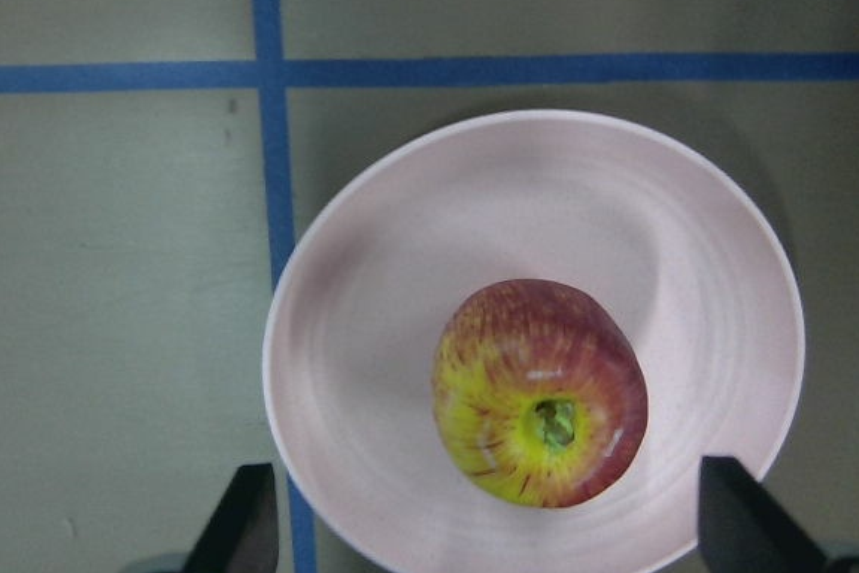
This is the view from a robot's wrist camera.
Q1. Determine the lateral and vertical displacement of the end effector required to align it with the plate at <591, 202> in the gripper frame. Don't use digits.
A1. Right: five centimetres / up: six centimetres.

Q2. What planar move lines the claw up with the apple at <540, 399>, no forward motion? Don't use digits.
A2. Right: two centimetres / up: zero centimetres.

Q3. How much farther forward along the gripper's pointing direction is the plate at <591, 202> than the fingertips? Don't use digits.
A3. Ten centimetres.

